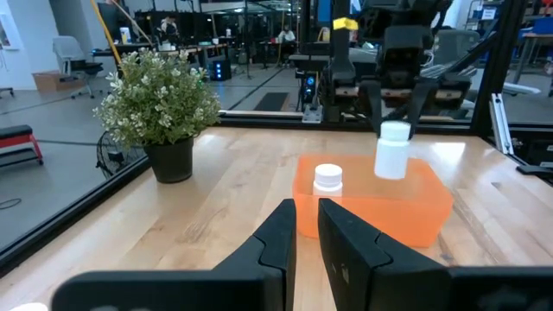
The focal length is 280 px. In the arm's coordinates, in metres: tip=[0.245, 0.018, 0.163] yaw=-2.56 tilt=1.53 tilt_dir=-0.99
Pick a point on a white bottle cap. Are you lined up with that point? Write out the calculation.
White bottle cap: pixel (394, 130)
Spot straight below the gripper: below the picture
Gap right in the picture: about 0.132 m
Gap up in the picture: about 0.240 m
Picture right, in the arm's axes = (cos(yaw), sin(yaw)) = (cos(-2.56), sin(-2.56)) = (-0.836, -0.549)
Picture up, in the arm's axes = (-sin(yaw), cos(yaw)) = (0.549, -0.836)
Move = gap right * picture right + gap up * picture up = 0.132 * (-0.836, -0.549) + 0.240 * (0.549, -0.836) = (0.021, -0.273) m
New position = tip + move = (0.245, 0.018) + (0.021, -0.273) = (0.266, -0.255) m
Distance to move = sqrt(0.021^2 + (-0.273)^2) = 0.274 m
Lined up (within 0.02 m)? 0.274 >= 0.02, so no
